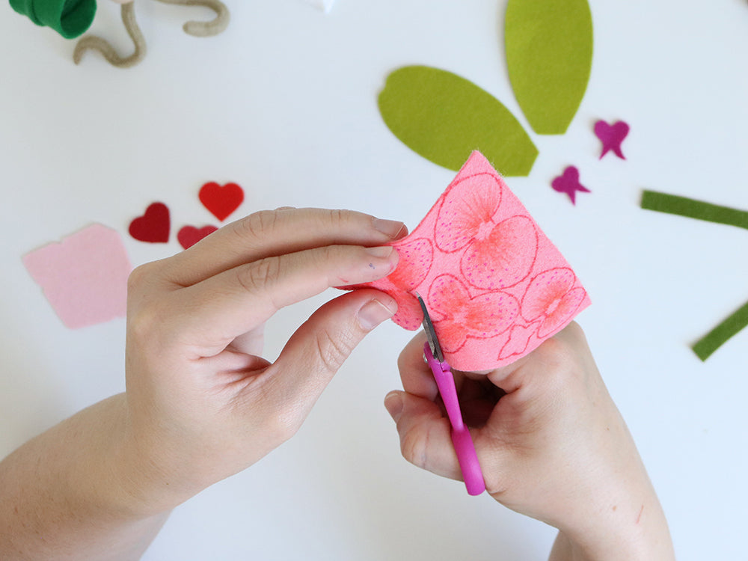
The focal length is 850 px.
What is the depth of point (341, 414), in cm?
43.2
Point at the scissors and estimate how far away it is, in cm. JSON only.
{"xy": [452, 406], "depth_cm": 33.9}
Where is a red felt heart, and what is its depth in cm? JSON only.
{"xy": [221, 198], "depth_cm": 43.9}
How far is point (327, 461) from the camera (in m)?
0.432
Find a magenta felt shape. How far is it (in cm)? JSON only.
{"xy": [483, 273], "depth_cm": 31.4}
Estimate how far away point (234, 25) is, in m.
0.442
